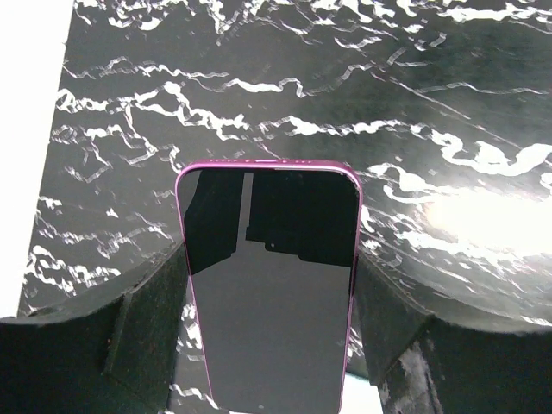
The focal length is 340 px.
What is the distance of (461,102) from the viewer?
0.272 m

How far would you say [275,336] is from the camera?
0.151 meters

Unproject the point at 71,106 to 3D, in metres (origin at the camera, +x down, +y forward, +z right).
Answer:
(-0.133, 0.426, -0.264)

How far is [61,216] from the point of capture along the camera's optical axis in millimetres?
420

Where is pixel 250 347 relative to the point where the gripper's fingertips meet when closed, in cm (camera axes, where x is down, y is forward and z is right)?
(4.4, 0.7, -1.0)

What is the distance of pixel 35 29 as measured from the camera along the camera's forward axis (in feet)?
1.334

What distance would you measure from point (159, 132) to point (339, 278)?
310mm

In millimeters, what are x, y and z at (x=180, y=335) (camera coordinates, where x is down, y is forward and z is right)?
(131, 349, -101)

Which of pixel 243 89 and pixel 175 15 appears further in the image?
pixel 175 15

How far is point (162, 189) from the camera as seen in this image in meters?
0.369

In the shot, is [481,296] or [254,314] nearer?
[254,314]

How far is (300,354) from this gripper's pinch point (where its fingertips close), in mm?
48

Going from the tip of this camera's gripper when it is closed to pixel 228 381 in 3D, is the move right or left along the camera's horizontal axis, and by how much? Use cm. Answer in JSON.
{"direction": "left", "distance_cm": 2.3}

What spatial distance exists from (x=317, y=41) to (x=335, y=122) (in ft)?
0.270

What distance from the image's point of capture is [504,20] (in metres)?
0.265

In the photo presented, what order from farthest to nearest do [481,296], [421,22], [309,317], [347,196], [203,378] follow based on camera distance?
[203,378], [421,22], [481,296], [309,317], [347,196]

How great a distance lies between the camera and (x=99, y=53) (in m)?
0.415

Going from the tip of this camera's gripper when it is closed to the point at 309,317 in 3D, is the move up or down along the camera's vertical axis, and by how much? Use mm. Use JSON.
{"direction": "down", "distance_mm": 27}

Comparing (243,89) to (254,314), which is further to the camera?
(243,89)

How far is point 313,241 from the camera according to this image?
12.9 cm

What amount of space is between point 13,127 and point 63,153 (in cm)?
5.8

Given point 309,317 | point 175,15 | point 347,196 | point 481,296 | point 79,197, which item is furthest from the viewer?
point 79,197

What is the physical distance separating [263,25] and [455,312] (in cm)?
34.0

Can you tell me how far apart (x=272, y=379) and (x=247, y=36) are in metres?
0.319

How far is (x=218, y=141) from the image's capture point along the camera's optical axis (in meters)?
0.348

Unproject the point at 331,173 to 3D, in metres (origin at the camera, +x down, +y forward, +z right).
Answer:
(-0.013, 0.117, 0.019)

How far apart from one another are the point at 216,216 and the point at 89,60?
0.406m
